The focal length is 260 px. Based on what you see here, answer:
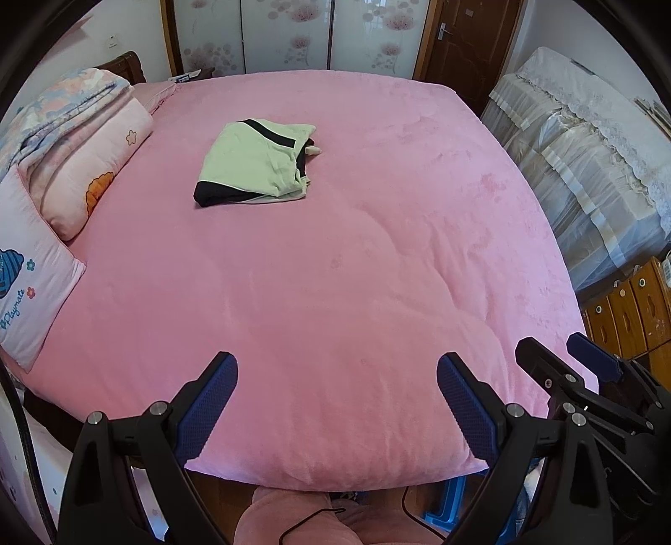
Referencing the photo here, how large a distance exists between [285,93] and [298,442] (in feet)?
3.928

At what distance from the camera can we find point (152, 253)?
17.98 inches

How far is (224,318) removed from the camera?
1.322 feet

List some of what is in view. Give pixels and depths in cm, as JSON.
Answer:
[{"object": "garment", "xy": [256, 161], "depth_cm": 54.4}, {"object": "bed", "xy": [377, 251], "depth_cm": 48.4}]

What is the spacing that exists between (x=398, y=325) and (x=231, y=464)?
1.161 feet

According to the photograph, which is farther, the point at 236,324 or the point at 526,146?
the point at 526,146

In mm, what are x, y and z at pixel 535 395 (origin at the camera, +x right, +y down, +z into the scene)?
(391, 214, 350)

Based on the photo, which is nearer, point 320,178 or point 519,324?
point 519,324

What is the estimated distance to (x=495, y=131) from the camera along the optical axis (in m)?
1.312

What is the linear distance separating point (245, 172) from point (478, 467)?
0.770 meters

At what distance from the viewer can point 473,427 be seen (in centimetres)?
7.4

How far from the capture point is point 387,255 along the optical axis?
0.481 metres

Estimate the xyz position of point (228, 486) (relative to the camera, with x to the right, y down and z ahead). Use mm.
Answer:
(-403, 776, 711)

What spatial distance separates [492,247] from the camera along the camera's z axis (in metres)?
0.505

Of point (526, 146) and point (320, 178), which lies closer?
point (320, 178)

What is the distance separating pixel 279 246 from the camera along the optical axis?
0.476 meters

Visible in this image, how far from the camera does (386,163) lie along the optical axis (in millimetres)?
625

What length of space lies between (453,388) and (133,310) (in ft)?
1.744
